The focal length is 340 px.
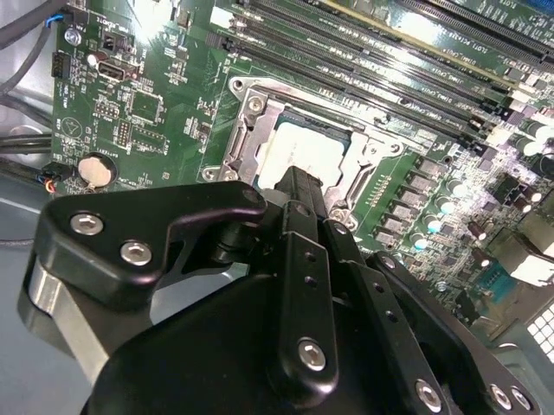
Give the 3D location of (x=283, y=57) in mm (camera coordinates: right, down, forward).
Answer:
(4, -76, 175)

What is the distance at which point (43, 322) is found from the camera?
0.075 m

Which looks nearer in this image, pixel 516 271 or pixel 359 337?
pixel 359 337

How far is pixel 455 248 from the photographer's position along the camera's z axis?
0.228 meters

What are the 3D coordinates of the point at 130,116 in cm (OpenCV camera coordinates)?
(-8.4, -5.2, 19.7)

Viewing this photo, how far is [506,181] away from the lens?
20.1 cm

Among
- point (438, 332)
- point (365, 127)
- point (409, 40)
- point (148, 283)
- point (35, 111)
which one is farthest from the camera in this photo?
point (35, 111)

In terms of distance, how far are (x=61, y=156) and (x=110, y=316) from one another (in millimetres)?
184

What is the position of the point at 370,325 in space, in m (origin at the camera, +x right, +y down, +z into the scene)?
(0.023, 0.028, 0.081)

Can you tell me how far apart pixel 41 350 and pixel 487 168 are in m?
0.252

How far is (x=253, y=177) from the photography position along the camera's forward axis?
7.99 inches

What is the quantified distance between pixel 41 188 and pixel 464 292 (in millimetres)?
309

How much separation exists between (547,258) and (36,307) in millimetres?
244

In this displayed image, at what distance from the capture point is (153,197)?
0.290 ft

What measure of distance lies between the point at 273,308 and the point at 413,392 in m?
0.031

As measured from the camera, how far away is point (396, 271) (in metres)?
0.117

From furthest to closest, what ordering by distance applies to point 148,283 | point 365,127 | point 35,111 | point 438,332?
1. point 35,111
2. point 365,127
3. point 438,332
4. point 148,283

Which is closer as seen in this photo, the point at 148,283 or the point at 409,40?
the point at 148,283

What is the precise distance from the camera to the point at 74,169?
215mm

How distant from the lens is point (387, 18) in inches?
6.53

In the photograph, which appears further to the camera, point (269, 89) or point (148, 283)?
point (269, 89)

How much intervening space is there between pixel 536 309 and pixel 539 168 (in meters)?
0.086

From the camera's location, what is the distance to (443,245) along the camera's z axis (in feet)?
0.747
